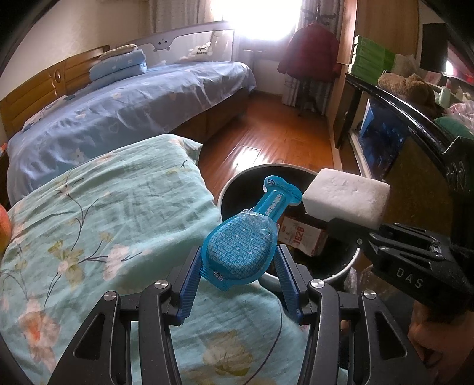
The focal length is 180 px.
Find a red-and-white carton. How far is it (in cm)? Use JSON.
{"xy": [299, 237], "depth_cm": 29.2}
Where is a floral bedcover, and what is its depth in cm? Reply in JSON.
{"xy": [103, 207], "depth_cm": 18.5}
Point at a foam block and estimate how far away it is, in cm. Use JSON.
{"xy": [346, 198], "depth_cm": 13.8}
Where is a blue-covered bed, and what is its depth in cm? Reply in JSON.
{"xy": [133, 109], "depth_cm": 46.6}
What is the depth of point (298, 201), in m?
0.146
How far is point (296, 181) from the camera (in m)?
0.300
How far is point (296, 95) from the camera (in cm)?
184.8
